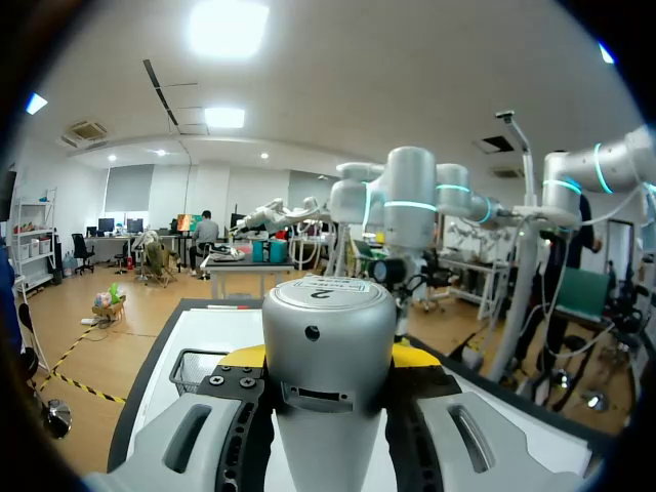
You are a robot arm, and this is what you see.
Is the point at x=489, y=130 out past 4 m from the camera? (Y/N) N
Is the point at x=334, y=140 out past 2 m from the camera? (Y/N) Y
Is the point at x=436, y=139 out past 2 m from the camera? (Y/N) Y
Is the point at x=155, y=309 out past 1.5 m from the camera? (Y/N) Y
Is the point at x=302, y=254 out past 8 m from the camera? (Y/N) N
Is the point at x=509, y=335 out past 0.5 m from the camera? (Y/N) Y
